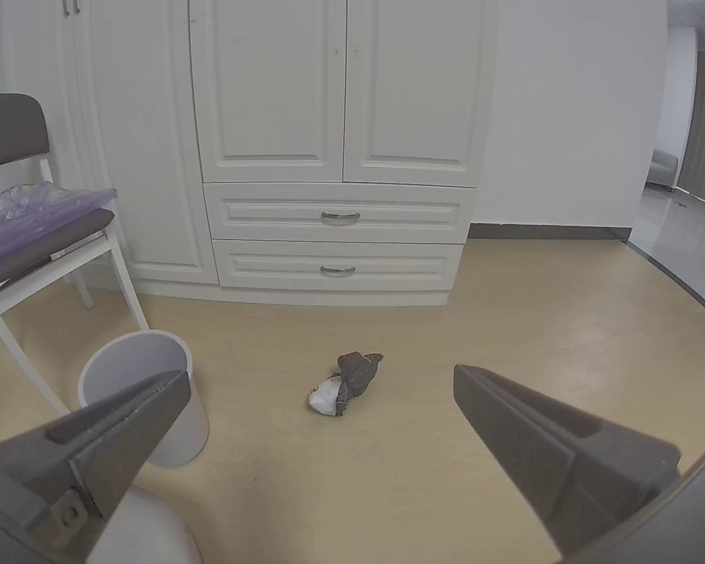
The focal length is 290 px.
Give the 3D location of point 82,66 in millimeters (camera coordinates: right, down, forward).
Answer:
(-763, -583, 449)

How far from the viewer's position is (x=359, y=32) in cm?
52.5

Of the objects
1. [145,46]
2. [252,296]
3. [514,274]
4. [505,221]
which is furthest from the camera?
[505,221]

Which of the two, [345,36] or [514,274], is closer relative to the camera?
[345,36]

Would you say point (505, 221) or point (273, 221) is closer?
point (273, 221)

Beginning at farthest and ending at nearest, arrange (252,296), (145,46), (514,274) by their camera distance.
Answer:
(514,274) > (252,296) > (145,46)

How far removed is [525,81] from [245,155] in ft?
4.277

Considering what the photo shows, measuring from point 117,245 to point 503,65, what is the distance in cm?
162.1

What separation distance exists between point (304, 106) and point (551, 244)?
1610mm

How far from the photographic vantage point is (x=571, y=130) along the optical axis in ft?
3.903

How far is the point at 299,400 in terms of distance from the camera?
715 millimetres

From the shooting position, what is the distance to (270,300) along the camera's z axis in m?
0.988

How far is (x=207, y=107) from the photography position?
59.1cm

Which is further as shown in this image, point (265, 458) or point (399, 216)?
point (399, 216)

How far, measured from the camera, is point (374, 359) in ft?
2.392

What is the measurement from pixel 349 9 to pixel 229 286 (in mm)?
896

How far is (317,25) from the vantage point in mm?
506

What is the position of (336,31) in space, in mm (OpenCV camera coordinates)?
(-20, -580, 518)

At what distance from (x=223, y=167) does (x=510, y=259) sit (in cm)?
135.3

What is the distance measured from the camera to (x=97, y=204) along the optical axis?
1.705 ft

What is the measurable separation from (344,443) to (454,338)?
49.2cm

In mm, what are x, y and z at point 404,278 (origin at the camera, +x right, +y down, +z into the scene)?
(172, -9, 954)

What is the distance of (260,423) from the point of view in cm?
64.7
